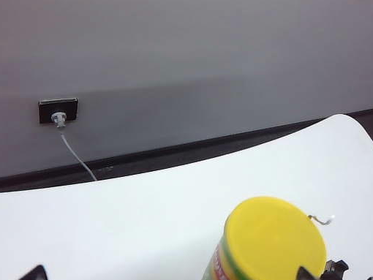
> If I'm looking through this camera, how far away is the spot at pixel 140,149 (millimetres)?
The camera is 1135 mm from the spot at pixel 140,149.
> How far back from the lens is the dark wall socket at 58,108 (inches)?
Approximately 31.5 in.
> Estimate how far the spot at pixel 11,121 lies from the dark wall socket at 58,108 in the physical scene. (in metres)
Roughly 0.106 m in a straight line.
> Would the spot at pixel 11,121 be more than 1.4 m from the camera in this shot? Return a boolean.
False
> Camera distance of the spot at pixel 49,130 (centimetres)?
Estimated at 86.4 cm.
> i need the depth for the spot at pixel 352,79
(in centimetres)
About 131.2 cm from the camera.
